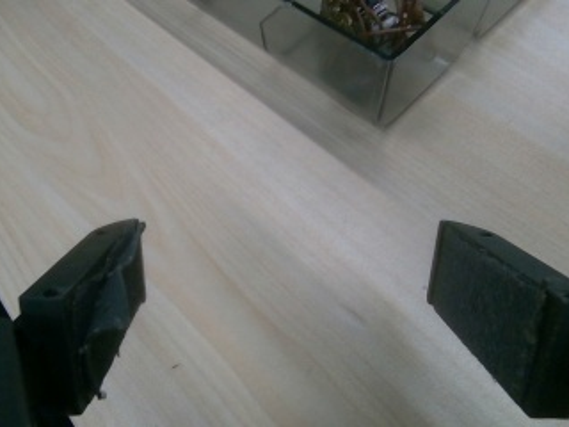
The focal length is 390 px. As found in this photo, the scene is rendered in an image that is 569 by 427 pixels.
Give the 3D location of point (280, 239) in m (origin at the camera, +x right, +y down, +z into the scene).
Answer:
(-0.002, 0.010, 0.147)

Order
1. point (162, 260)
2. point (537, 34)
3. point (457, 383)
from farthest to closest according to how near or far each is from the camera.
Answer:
point (537, 34), point (162, 260), point (457, 383)

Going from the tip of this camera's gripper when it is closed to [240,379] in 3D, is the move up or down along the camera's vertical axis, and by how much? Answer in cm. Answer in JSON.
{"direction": "down", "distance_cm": 4.8}

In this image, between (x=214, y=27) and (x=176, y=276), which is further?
(x=214, y=27)

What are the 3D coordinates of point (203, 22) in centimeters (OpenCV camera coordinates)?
(-4.2, -9.9, 19.7)

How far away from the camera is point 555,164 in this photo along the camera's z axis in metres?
0.15

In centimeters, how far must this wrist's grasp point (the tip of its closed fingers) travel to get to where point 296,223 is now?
3.7

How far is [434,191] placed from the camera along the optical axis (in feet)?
0.49

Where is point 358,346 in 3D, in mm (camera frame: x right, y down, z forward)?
(24, 44, 131)

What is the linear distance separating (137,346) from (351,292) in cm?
7.9

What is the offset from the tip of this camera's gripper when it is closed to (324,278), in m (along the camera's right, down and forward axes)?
(0.015, 0.015, 0.027)

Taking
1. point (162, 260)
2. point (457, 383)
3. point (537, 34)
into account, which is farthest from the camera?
point (537, 34)

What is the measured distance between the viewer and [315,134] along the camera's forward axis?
164mm

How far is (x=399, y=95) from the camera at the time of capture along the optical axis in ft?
0.47

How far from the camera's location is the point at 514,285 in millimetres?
74

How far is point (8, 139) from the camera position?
0.18m

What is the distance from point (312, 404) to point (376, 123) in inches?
4.18

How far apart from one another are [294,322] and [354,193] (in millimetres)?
54

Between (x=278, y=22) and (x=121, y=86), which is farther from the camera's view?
(x=121, y=86)

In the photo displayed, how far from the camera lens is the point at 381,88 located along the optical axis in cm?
13.2

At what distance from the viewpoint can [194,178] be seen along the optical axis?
0.16 metres

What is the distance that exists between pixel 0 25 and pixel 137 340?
212mm

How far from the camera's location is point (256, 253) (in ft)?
0.48

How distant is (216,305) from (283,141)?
73 millimetres

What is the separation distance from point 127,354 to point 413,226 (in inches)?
4.47

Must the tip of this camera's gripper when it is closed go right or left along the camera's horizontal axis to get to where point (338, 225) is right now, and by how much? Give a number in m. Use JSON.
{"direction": "right", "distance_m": 0.021}

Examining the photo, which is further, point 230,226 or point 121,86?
point 121,86
